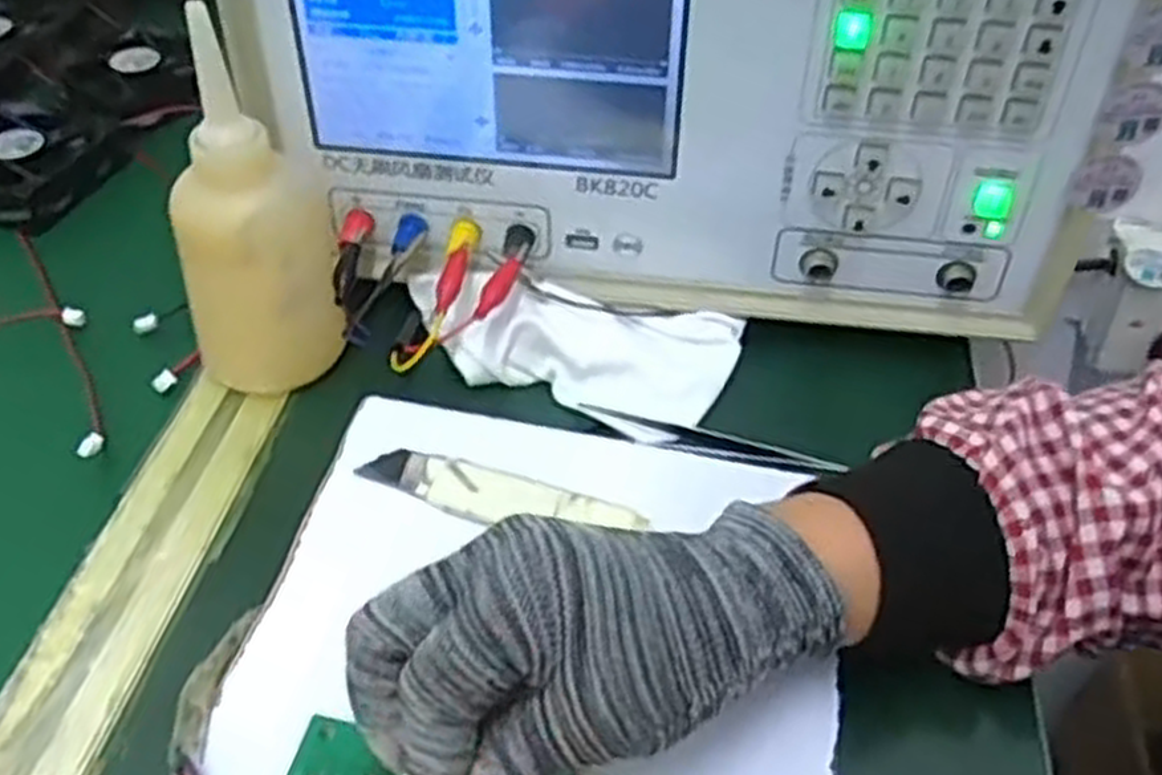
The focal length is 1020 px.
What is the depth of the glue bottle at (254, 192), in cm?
41.9
